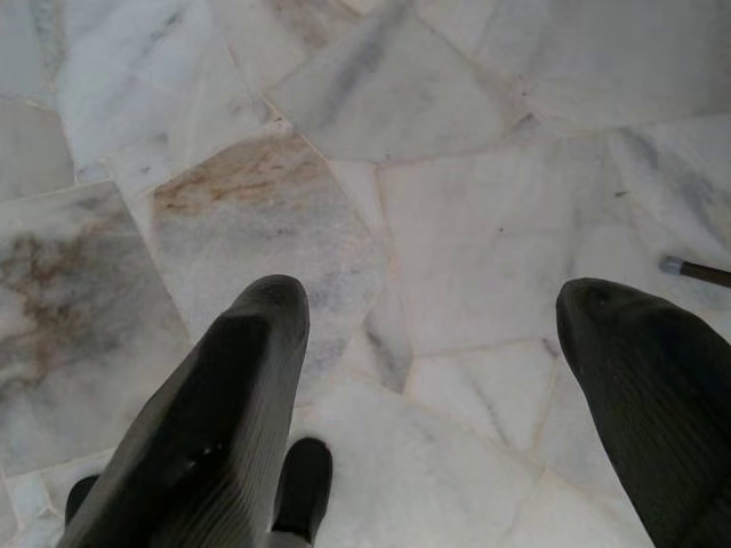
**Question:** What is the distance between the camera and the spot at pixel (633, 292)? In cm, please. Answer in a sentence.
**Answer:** The range from the camera to the spot at pixel (633, 292) is 8.4 cm.

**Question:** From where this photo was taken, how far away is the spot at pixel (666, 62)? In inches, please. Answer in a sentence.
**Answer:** Looking through the camera, the spot at pixel (666, 62) is about 33.7 in away.

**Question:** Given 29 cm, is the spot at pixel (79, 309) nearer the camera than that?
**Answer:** no

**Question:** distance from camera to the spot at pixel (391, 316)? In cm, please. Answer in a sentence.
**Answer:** Relative to the camera, the spot at pixel (391, 316) sits at a depth of 69.1 cm.

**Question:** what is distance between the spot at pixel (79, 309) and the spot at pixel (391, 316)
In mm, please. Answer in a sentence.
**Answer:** A straight line from the spot at pixel (79, 309) to the spot at pixel (391, 316) would be 476 mm long.

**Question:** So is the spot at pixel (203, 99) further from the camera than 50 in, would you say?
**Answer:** no

